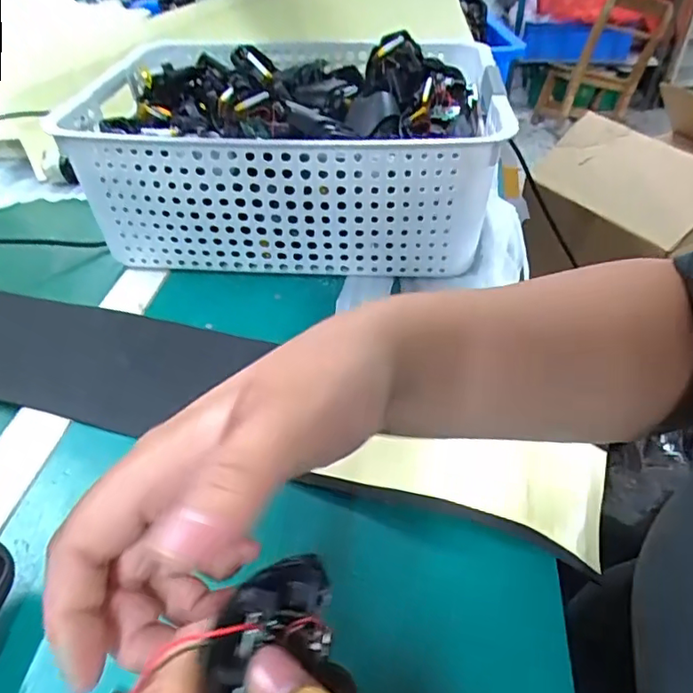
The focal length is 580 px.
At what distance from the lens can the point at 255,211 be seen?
44.3 centimetres

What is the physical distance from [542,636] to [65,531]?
8.96 inches

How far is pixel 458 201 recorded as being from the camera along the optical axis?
1.437 ft

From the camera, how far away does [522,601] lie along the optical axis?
0.956 feet

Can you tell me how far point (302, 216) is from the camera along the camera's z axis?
44.3 centimetres

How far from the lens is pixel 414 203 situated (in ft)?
1.41

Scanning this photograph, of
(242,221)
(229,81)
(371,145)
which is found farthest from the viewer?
(229,81)

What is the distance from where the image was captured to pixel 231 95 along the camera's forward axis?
0.51 m

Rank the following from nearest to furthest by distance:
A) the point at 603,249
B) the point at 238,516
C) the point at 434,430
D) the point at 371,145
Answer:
the point at 238,516 < the point at 434,430 < the point at 371,145 < the point at 603,249

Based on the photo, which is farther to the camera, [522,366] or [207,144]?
[207,144]

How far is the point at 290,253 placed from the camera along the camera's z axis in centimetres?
47.3

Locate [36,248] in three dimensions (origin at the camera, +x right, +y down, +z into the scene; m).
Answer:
(-0.285, -0.090, 0.531)

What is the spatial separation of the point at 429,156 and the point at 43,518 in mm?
332

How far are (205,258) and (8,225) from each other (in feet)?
0.95

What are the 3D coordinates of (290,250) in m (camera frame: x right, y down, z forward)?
(-0.046, -0.078, 0.471)

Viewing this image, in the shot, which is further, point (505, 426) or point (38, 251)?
point (38, 251)

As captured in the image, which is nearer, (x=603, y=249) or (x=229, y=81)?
(x=229, y=81)

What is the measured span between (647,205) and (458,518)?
1378 millimetres

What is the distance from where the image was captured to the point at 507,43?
75.0 cm

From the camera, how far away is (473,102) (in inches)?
20.35

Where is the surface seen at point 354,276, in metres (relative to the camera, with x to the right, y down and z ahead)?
(0.006, -0.059, 0.489)

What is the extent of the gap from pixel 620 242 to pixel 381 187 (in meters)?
1.10

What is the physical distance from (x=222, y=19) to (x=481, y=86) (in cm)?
31.6
